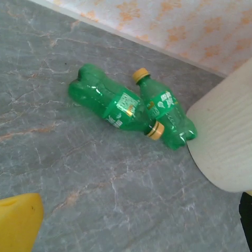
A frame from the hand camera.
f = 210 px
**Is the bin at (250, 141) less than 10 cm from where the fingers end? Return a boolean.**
false

